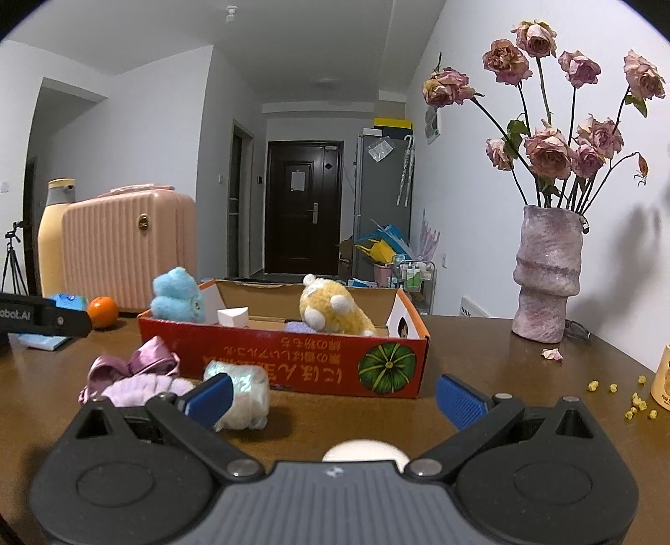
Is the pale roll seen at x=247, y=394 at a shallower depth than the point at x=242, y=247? yes
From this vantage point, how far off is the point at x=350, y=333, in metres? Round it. Approximately 0.31 m.
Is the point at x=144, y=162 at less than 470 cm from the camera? yes
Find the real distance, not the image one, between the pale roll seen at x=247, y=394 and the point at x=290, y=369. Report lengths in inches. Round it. Just about 3 in.
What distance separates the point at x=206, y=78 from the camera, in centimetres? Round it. Its depth is about 214 cm.
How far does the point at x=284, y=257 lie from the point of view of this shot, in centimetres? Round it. It's about 482 cm away.
